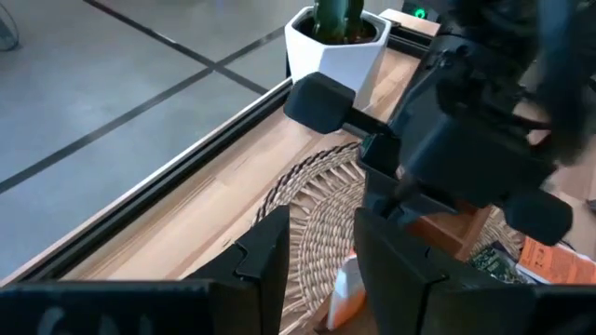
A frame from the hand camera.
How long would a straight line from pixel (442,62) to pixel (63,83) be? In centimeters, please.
245.8 cm

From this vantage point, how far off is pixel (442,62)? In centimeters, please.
17.1 cm

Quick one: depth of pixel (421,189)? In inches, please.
7.5 in

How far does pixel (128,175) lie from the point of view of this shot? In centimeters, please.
148.1 cm

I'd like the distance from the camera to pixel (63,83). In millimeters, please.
1946 mm

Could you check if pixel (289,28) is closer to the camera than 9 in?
No

